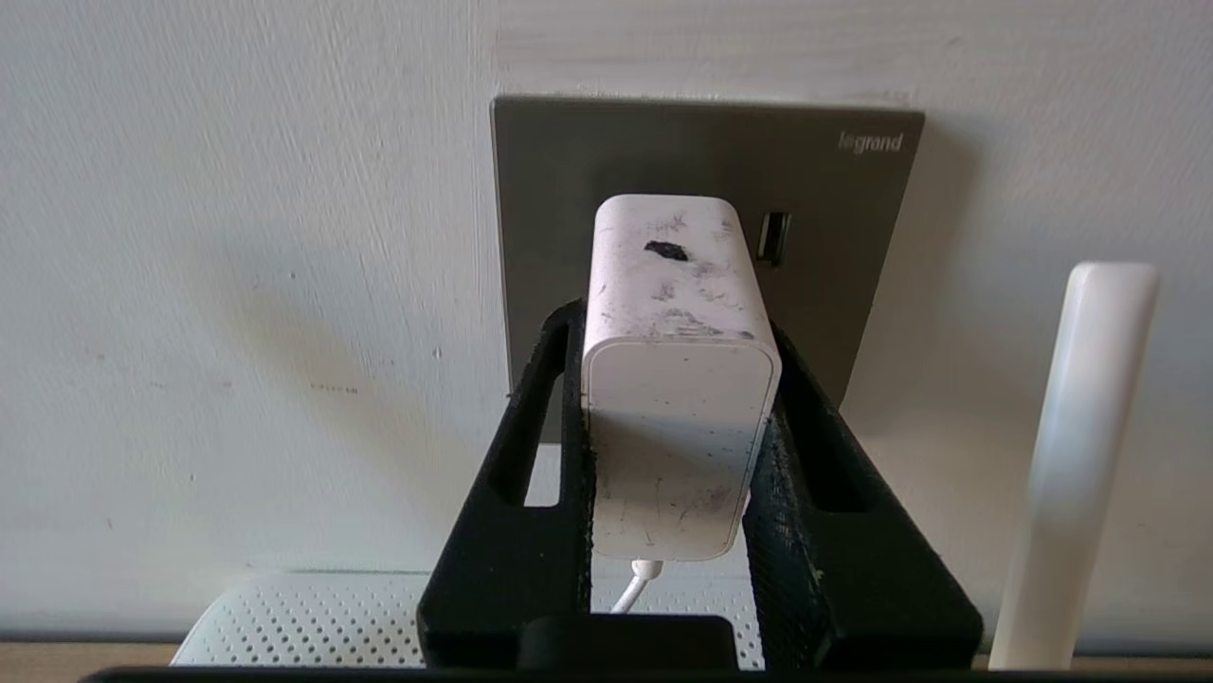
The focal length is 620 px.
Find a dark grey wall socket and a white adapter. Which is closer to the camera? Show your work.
Dark grey wall socket: pixel (570, 190), depth ~ 13.3 cm
White adapter: pixel (678, 378), depth ~ 9.3 cm
Compare the depths: 9.3 < 13.3
Closer to the camera: white adapter
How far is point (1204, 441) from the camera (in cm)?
18.3
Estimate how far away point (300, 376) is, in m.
0.17
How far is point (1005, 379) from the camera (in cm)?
17.1
